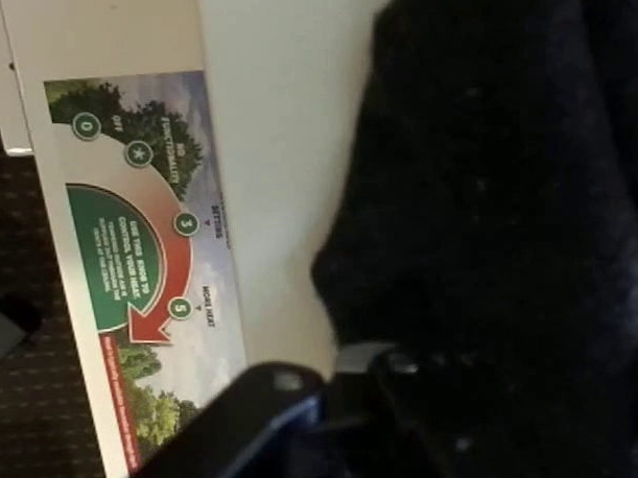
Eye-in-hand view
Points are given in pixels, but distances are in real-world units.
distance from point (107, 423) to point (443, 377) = 12 inches.
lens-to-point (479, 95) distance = 5 inches.
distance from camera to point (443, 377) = 5 inches.
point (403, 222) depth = 6 inches.
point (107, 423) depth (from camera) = 15 inches.
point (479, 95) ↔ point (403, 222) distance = 1 inch.
